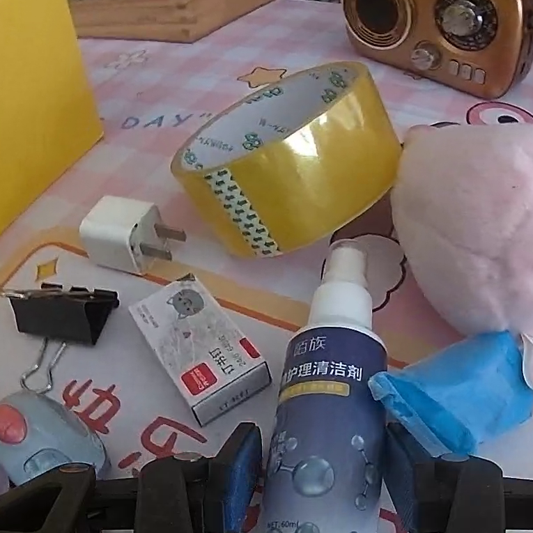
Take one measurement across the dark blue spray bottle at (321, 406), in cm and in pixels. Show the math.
Physical size ≈ 2.8 cm
Endpoints: (277, 405), (382, 408)
Apparent size = √((382 - 277)² + (408 - 405)²) = 105 px
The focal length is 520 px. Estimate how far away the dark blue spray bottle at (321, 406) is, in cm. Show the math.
Depth = focal length · physical size / apparent size = 520 · 2.8 / 105 = 13.9 cm
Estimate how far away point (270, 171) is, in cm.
17.5
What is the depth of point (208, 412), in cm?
17.0
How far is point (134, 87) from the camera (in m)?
0.345
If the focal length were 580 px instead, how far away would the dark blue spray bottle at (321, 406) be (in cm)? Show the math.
Depth = focal length · physical size / apparent size = 580 · 2.8 / 105 = 15.5 cm
